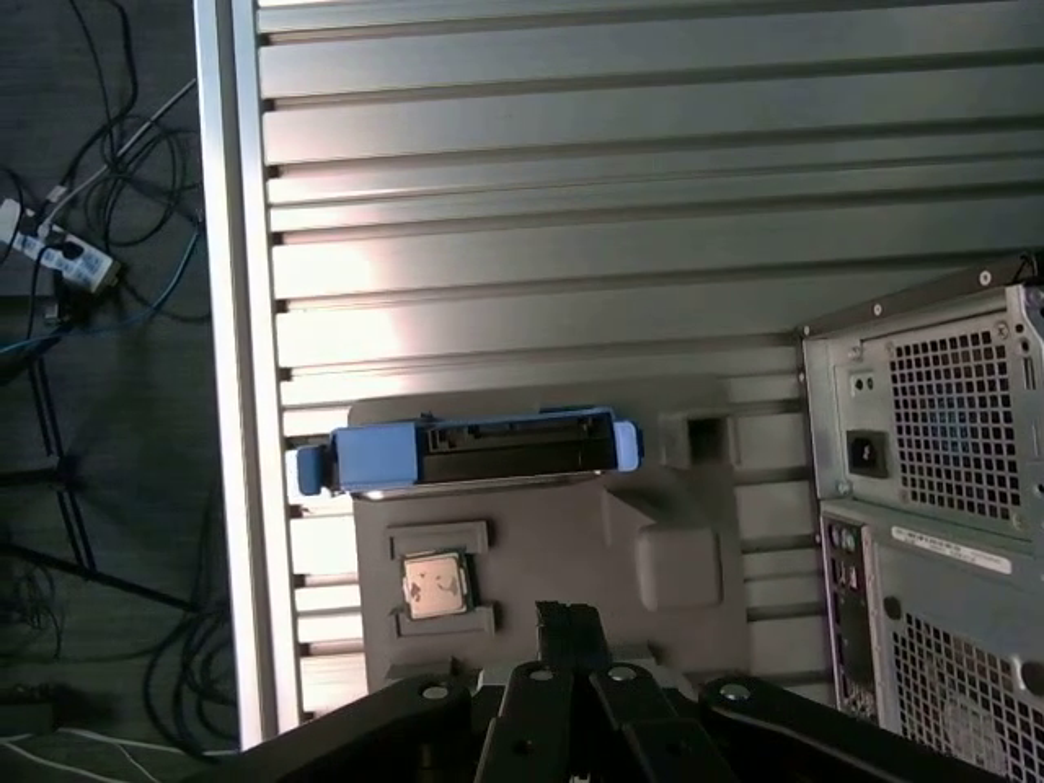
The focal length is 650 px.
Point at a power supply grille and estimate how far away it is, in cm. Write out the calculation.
Location: (951, 390)
Opposite edges: (946, 337), (962, 511)
Size in the image = √((962 - 946)² + (511 - 337)²) = 175 px
True size ≈ 7.4 cm
Depth = focal length × true size / size in the image = 650 × 7.4 / 175 = 27.5 cm
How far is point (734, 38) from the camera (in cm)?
38.0
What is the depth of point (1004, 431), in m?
0.241
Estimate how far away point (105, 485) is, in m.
1.192
